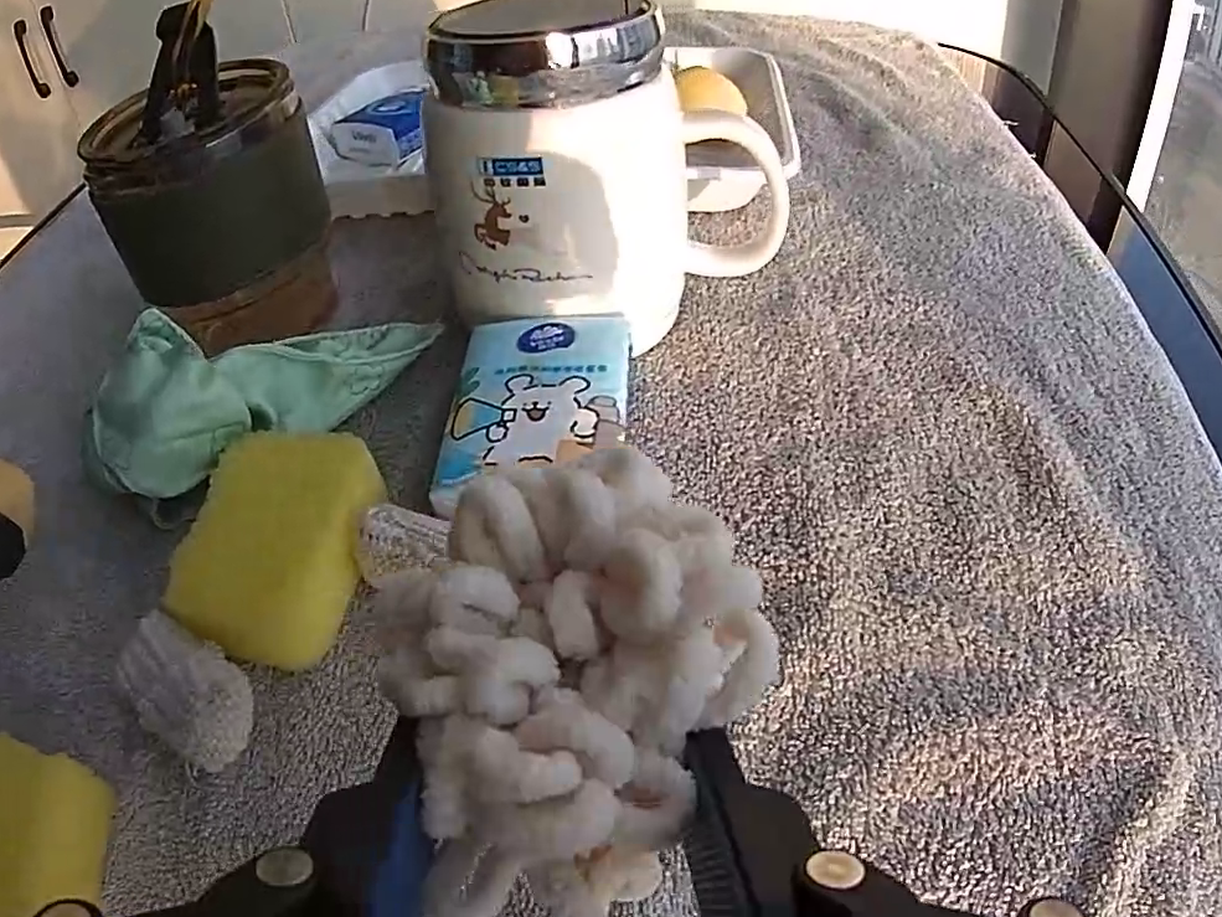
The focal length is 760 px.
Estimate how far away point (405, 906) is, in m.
0.085
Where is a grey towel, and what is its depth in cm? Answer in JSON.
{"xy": [989, 542], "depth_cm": 19.9}
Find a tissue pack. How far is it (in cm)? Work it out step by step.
Location: (536, 418)
Edge pixels: (450, 413), (627, 406)
Apparent size = √((627 - 450)² + (413 - 406)²) = 177 px
Real size ≈ 5.2 cm
Depth = focal length × real size / apparent size = 760 × 5.2 / 177 = 22.3 cm
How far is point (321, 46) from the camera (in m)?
0.609
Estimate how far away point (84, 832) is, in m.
0.161
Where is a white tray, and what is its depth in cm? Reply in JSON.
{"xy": [772, 108], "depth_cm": 34.0}
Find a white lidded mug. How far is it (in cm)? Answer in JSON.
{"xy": [555, 183], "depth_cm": 20.4}
